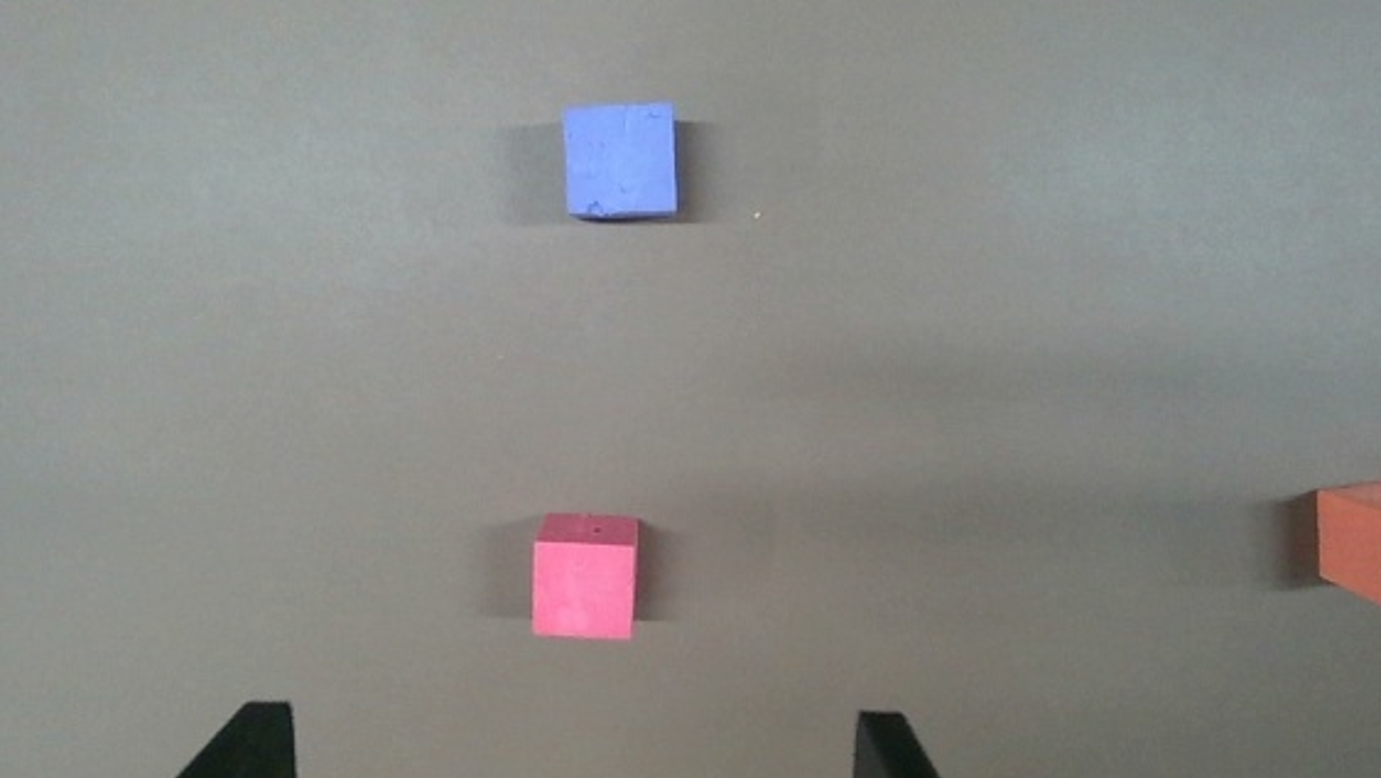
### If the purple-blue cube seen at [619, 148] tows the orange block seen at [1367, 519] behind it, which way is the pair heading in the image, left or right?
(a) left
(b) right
(a)

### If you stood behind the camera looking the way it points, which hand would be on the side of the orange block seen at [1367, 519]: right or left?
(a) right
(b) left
(a)

